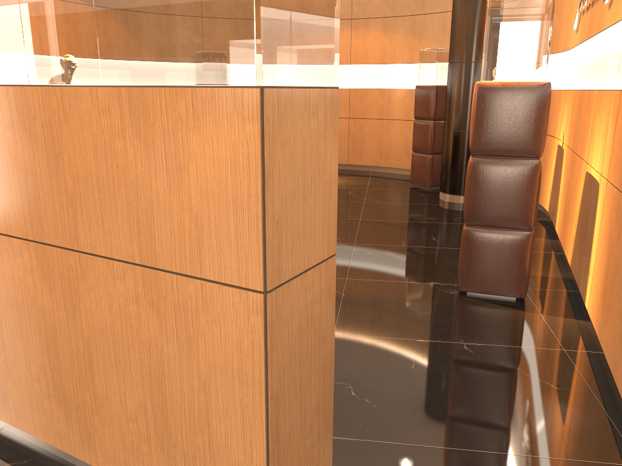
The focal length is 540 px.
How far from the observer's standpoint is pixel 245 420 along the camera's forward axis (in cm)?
153

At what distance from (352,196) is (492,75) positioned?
406 cm

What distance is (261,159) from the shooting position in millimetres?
1304

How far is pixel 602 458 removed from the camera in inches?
86.1

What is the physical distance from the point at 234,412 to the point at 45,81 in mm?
1140

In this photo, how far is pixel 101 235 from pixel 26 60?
0.58 meters

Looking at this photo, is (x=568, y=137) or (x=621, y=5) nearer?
(x=621, y=5)

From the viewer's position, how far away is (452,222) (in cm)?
603

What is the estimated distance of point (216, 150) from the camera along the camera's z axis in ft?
4.47

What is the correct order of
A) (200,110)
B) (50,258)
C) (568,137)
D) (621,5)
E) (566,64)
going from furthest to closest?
(566,64), (568,137), (621,5), (50,258), (200,110)

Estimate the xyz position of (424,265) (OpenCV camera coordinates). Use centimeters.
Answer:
(96, 28, 457)

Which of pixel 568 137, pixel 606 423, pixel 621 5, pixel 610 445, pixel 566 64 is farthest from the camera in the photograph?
pixel 566 64

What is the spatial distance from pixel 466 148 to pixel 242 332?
5995mm

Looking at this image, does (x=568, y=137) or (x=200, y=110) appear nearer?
(x=200, y=110)

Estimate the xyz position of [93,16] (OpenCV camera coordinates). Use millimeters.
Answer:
(-596, -594, 1474)

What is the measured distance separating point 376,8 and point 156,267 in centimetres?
853

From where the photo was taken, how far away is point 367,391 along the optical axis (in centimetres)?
266

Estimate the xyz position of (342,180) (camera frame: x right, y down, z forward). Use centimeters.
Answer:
(52, -85, 876)

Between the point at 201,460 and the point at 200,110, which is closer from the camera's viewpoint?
the point at 200,110

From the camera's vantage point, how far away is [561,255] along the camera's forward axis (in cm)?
486

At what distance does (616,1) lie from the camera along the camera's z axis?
3406mm

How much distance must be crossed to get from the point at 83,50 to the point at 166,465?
1.31 m

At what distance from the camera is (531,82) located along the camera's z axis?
3.42 m
